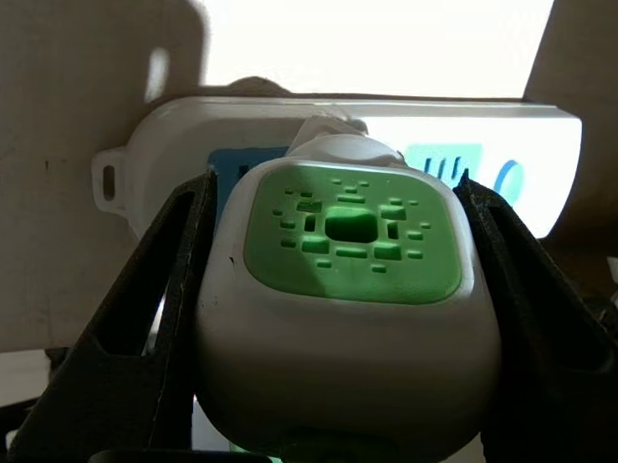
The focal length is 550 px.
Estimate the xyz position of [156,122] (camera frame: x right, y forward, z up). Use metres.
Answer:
(-0.043, 0.153, 0.031)

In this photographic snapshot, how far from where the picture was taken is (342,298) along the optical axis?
83 millimetres

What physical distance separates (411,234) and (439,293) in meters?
0.012

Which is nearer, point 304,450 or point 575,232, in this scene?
point 304,450

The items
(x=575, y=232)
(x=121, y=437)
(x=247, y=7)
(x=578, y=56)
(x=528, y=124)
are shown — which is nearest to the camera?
(x=121, y=437)

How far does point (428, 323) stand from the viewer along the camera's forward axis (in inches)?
3.21

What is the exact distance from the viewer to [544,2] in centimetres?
21.5

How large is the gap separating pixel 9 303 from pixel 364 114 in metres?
0.131

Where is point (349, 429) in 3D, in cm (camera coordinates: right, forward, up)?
(0.6, 8.0, -2.9)

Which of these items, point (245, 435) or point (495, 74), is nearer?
point (245, 435)

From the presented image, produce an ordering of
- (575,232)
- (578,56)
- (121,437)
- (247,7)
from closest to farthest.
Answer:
(121,437) < (247,7) < (578,56) < (575,232)

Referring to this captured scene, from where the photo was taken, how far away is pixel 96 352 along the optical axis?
7.7cm

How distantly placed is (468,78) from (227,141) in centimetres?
11.2

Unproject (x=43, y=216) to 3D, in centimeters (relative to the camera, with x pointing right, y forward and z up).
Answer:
(-8.3, 16.7, 0.5)

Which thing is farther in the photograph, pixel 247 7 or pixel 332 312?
pixel 247 7

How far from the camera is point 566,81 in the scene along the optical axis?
1.188 meters

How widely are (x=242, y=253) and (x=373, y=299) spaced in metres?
0.022

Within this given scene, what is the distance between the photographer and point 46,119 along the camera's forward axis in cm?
15.6

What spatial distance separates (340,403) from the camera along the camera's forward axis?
0.078 metres

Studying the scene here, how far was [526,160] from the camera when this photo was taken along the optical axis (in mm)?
205

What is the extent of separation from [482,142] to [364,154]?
0.300ft

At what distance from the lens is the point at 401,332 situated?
80 millimetres

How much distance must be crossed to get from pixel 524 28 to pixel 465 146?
66 mm
